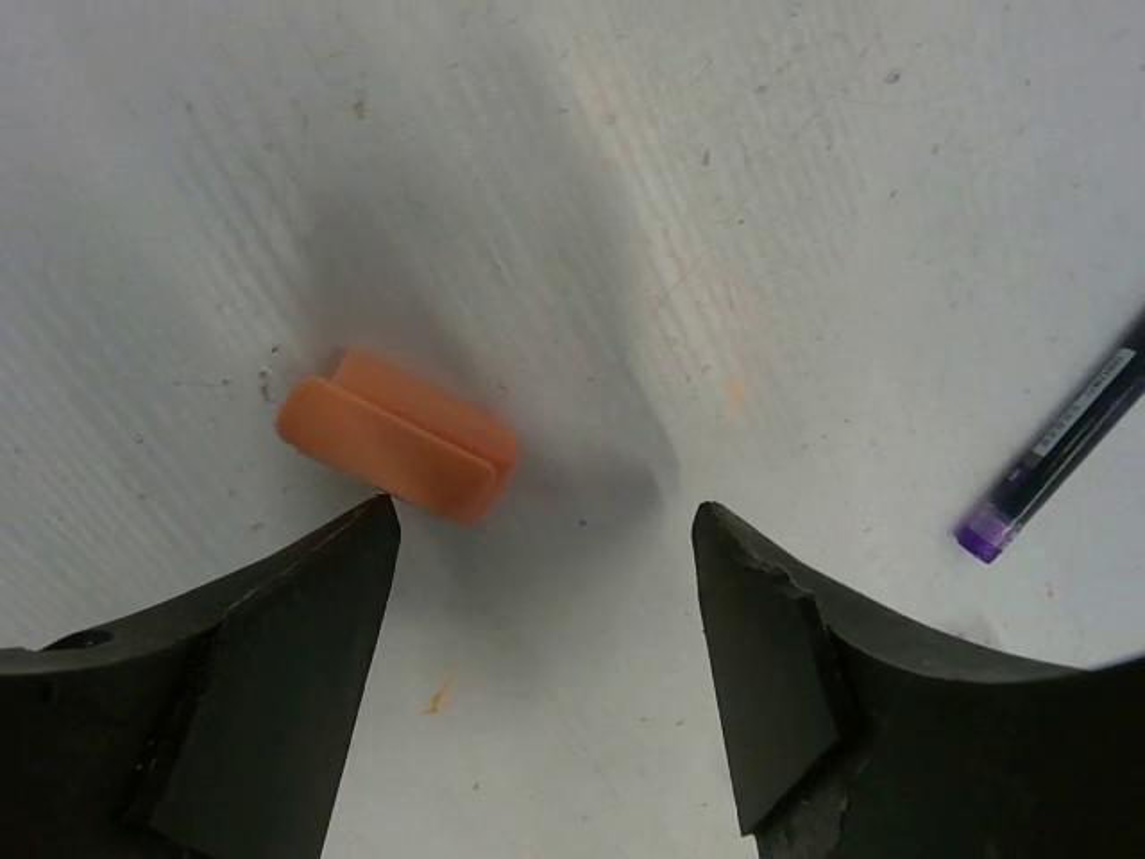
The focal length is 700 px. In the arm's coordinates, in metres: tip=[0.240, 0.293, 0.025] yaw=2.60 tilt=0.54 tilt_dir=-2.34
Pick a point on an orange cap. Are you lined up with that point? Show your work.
Orange cap: pixel (371, 421)
Spot straight below the gripper: (539, 498)
Error right in the image ≈ -0.033 m
Error up in the image ≈ 0.023 m
Image right, in the arm's axes = (cos(yaw), sin(yaw)) = (cos(2.60), sin(2.60)) = (-0.857, 0.516)
Image up, in the arm's axes = (-sin(yaw), cos(yaw)) = (-0.516, -0.857)
Move = error right · image right + error up · image up = -0.033 · (-0.857, 0.516) + 0.023 · (-0.516, -0.857) = (0.016, -0.037) m
Target = tip + move = (0.240, 0.293) + (0.016, -0.037) = (0.256, 0.256) m
Length of the move = √(0.016² + (-0.037)²) = 0.040 m
Lined up (within 0.02 m)? 0.040 ≥ 0.02, so no
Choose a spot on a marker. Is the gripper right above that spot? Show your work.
Marker: pixel (1115, 389)
Spot straight below the gripper: (539, 498)
Error right in the image ≈ 0.133 m
Error up in the image ≈ 0.023 m
Image right, in the arm's axes = (cos(yaw), sin(yaw)) = (cos(2.60), sin(2.60)) = (-0.857, 0.516)
Image up, in the arm's axes = (-sin(yaw), cos(yaw)) = (-0.516, -0.857)
Move = error right · image right + error up · image up = 0.133 · (-0.857, 0.516) + 0.023 · (-0.516, -0.857) = (-0.126, 0.049) m
Target = tip + move = (0.240, 0.293) + (-0.126, 0.049) = (0.114, 0.342) m
Length of the move = √((-0.126)² + 0.049²) = 0.135 m
Lined up (within 0.02 m)? 0.135 ≥ 0.02, so no
